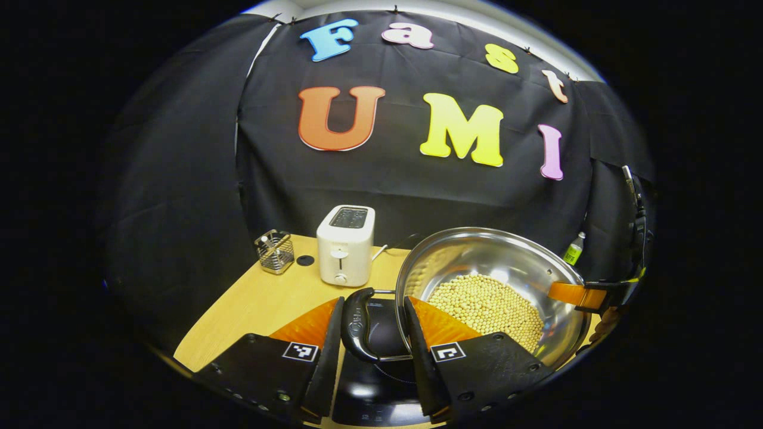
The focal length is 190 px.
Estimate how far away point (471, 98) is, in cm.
55.6
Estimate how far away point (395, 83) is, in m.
0.555
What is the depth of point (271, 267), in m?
0.392
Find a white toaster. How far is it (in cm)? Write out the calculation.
Pixel: (337, 240)
Edge pixels: (317, 243), (371, 247)
Apparent size = sqrt((371 - 317)^2 + (247 - 243)^2) = 54 px
Real size ≈ 10.8 cm
Distance = focal length * real size / apparent size = 190 * 10.8 / 54 = 38.0 cm
